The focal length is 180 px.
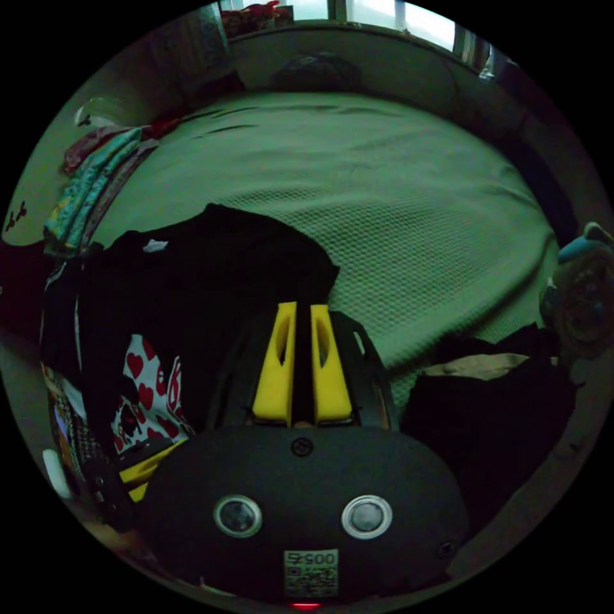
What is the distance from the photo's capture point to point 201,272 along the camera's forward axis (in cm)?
21.8

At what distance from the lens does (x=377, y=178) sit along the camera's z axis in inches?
9.74

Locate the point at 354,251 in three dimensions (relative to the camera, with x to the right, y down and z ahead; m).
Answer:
(0.057, -0.078, 0.214)

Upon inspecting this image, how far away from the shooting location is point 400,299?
19.8cm

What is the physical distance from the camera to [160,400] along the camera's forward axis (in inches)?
7.03

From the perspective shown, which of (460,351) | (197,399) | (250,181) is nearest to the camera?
(460,351)

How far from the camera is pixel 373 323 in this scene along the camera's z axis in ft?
0.64

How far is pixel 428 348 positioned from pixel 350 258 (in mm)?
138

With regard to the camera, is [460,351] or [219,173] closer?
[460,351]

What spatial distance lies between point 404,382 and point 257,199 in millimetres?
324

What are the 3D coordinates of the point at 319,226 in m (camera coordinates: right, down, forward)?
(0.015, -0.115, 0.225)

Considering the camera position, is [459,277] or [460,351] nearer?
[460,351]

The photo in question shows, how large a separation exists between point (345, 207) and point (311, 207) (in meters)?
0.05

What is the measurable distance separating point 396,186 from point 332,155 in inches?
5.61

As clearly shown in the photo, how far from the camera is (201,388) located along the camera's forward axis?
0.587 ft

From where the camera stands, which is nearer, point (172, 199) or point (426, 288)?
point (426, 288)

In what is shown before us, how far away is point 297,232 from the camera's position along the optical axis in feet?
0.71

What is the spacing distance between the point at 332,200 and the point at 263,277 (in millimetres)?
153

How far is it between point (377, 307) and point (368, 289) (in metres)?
0.02

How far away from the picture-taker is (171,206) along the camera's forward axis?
0.861ft

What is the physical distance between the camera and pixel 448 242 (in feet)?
0.69

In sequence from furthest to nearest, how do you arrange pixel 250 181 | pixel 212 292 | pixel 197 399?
pixel 250 181 > pixel 212 292 > pixel 197 399

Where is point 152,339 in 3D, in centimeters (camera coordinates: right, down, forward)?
(-23.0, 3.9, 20.4)
